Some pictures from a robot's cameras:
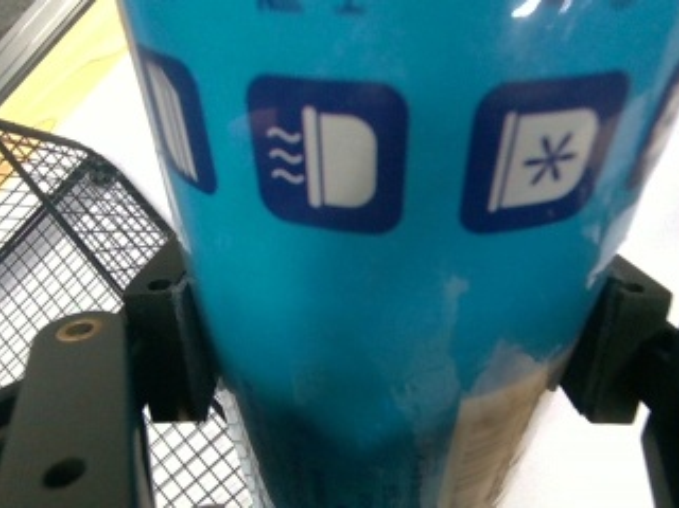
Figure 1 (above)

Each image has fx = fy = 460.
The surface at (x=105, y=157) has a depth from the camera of 31.7 centimetres.
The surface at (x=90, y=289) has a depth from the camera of 32.0 centimetres.
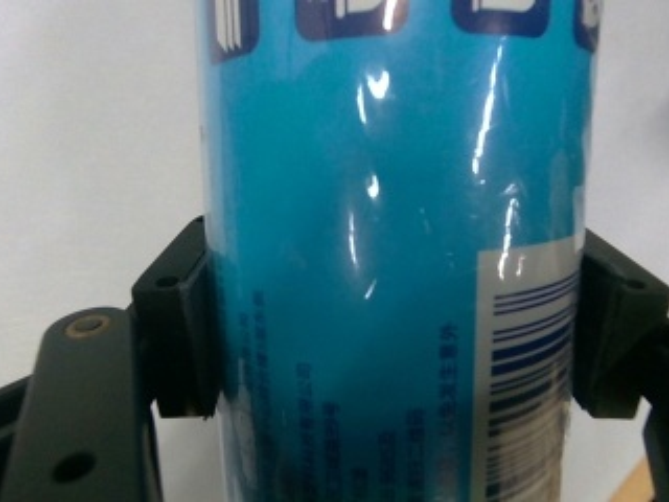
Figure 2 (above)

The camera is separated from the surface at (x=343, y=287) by 6.3 centimetres.
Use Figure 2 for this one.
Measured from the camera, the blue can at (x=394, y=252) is 6.1 centimetres away.
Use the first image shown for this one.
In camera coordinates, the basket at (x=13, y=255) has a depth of 33.2 centimetres.
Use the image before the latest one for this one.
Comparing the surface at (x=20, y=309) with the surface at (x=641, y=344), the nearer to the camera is the surface at (x=641, y=344).
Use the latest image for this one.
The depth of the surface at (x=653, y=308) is 7.3 centimetres.
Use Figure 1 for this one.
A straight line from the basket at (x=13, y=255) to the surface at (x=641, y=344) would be 38.3 centimetres long.
